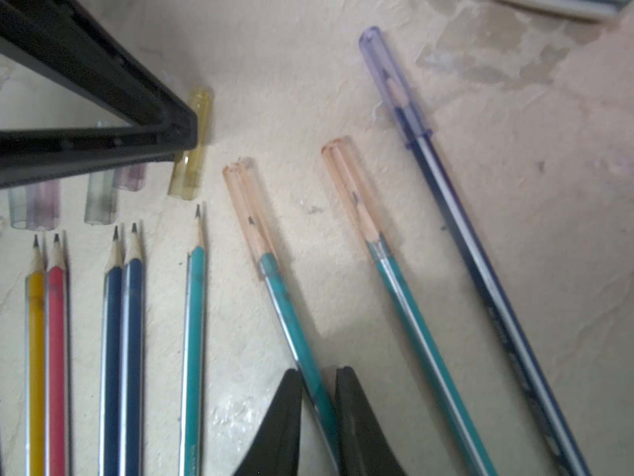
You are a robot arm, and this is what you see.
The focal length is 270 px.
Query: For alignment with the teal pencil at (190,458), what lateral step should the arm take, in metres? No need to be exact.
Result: 0.05 m left, roughly.
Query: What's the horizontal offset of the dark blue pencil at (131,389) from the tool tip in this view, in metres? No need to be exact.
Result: It's 0.08 m left.
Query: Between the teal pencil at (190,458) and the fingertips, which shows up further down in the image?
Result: The teal pencil at (190,458) is further down in the image.
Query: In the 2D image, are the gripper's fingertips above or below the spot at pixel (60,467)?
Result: In the 2D image, the gripper's fingertips are above the spot at pixel (60,467).
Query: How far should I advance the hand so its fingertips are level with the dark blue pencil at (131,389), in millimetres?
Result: Roughly 11 mm ahead of the tips.
